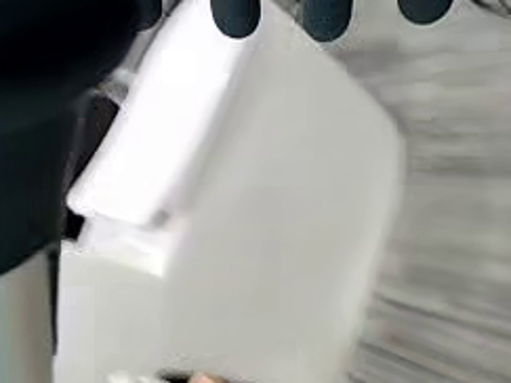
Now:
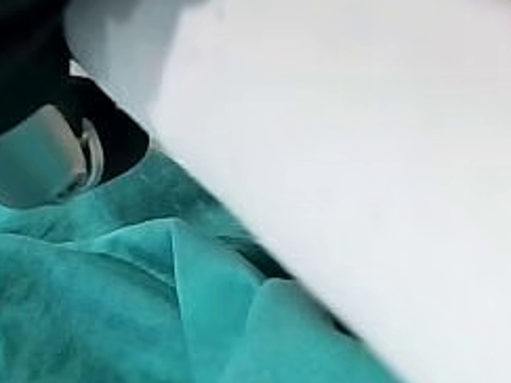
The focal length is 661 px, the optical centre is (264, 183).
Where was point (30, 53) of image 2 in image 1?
on the gripper
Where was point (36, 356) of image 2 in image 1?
out of view
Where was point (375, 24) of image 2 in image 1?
out of view
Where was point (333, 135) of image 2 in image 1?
out of view
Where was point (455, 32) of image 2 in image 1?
out of view
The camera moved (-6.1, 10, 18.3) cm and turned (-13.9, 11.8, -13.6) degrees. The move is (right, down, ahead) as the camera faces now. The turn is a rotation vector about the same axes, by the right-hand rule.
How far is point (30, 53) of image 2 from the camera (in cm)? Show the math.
In image 1: it moves with the camera, so can't triangulate
Depth ≈ 7.8 cm
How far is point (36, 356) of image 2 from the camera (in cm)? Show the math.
In image 1: out of view, so can't triangulate
Depth ≈ 13.5 cm
